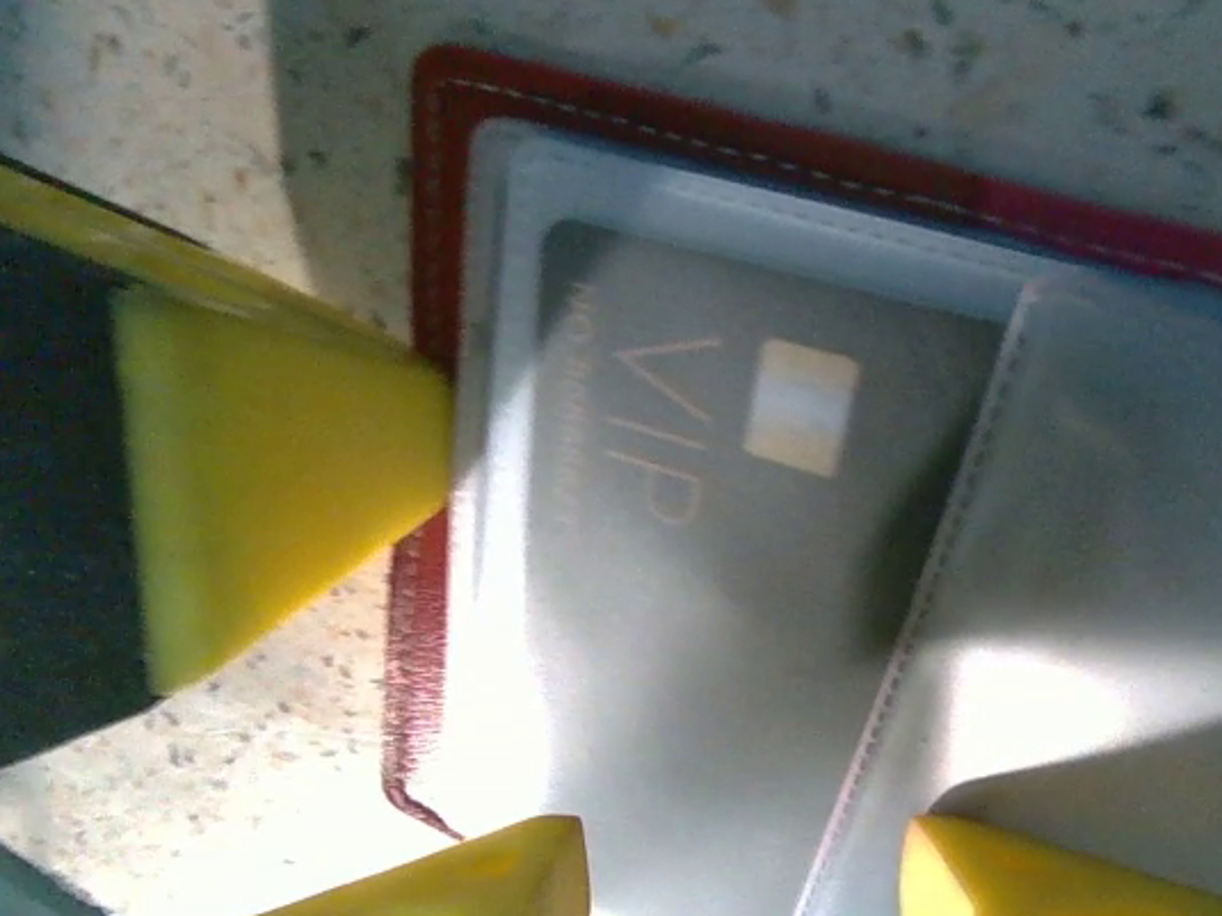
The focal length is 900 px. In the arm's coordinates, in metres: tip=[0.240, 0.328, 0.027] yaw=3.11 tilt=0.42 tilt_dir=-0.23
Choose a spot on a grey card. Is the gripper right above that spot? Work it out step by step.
Grey card: pixel (686, 590)
Where the gripper would land: (768, 826)
Error right in the picture ≈ -0.008 m
Error up in the picture ≈ 0.028 m
Picture right, in the arm's axes = (cos(yaw), sin(yaw)) = (cos(3.11), sin(3.11)) = (-1.000, 0.032)
Picture up, in the arm's axes = (-sin(yaw), cos(yaw)) = (-0.032, -1.000)
Move = error right * picture right + error up * picture up = -0.008 * (-1.000, 0.032) + 0.028 * (-0.032, -1.000) = (0.007, -0.028) m
Goal = tip + move = (0.240, 0.328) + (0.007, -0.028) = (0.247, 0.300) m
Distance to move = sqrt(0.007^2 + (-0.028)^2) = 0.029 m
Lined up (within 0.02 m)? 0.029 >= 0.02, so no
